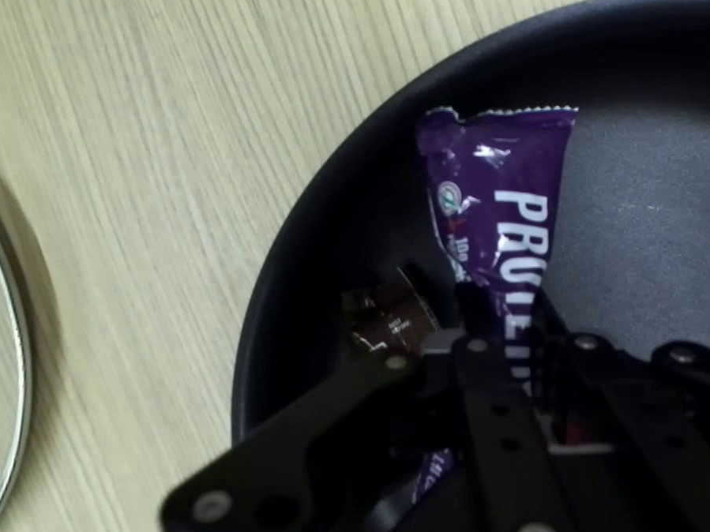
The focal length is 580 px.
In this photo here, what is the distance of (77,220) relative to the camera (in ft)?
0.875

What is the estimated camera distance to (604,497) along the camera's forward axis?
3.27 inches

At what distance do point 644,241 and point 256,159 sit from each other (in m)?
0.162

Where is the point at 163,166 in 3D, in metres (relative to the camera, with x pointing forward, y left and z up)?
(0.256, 0.082, 0.043)

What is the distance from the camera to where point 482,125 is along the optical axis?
141mm

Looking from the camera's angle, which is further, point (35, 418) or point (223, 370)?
point (35, 418)

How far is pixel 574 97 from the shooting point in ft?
0.684

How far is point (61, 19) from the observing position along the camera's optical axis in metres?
0.255

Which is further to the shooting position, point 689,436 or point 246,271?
point 246,271

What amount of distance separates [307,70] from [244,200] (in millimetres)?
61

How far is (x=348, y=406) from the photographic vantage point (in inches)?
4.22

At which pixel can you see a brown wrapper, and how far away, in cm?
(393, 320), 22.3 cm

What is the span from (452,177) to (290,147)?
115mm

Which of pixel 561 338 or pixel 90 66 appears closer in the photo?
pixel 561 338

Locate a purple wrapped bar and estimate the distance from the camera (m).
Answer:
(497,193), 0.141 m

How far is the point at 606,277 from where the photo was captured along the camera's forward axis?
22.4cm

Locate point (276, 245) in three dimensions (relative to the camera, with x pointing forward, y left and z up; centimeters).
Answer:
(18.6, 2.5, 0.7)

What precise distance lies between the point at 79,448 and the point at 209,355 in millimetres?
82

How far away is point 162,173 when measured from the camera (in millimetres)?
256
